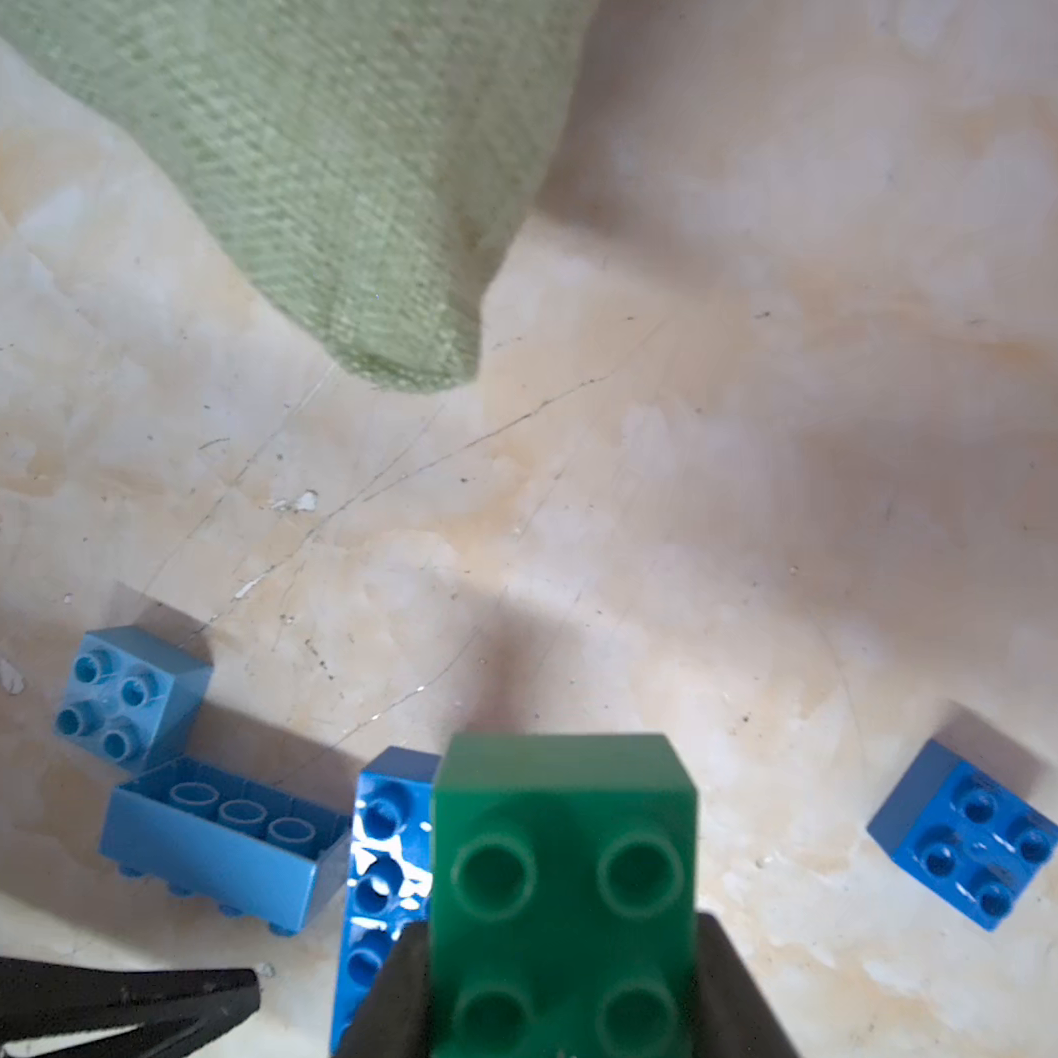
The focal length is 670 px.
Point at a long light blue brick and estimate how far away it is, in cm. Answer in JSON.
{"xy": [220, 852], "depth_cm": 18.9}
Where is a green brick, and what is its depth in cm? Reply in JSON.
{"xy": [563, 821], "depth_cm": 8.2}
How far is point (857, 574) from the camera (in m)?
0.197
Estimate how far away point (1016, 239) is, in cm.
18.8
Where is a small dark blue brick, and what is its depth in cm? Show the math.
Pixel: (963, 831)
Endpoints: (926, 886), (1001, 785)
Span in pixels = √((1001 - 926)² + (886 - 785)²) = 126 px
Actual span ≈ 3.1 cm
Depth = focal length × actual span / span in pixels = 670 × 3.1 / 126 = 16.5 cm
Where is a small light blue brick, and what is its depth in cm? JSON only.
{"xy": [126, 697], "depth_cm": 20.1}
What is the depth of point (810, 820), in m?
0.201
